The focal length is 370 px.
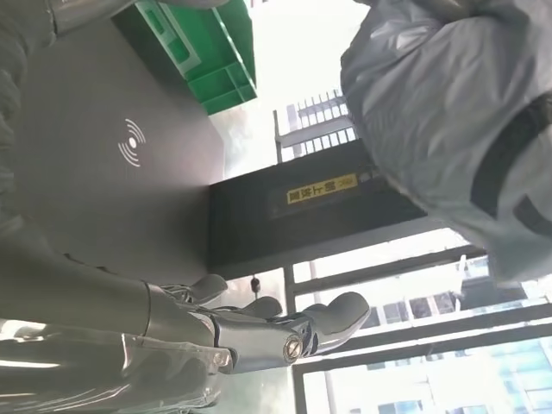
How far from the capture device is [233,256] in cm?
48.5

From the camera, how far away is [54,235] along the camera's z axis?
27.7cm

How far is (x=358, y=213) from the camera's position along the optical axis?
1.504 ft

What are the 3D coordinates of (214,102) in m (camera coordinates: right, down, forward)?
(-0.115, -0.194, 0.689)

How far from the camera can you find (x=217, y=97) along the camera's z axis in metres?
0.684

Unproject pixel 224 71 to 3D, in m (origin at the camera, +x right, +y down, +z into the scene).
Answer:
(-0.090, -0.238, 0.651)

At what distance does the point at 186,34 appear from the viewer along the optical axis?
1.987 feet

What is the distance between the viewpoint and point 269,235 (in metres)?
0.485

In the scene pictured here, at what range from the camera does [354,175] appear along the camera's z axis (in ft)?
1.605

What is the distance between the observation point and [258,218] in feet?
1.653

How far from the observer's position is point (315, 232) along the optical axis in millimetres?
466
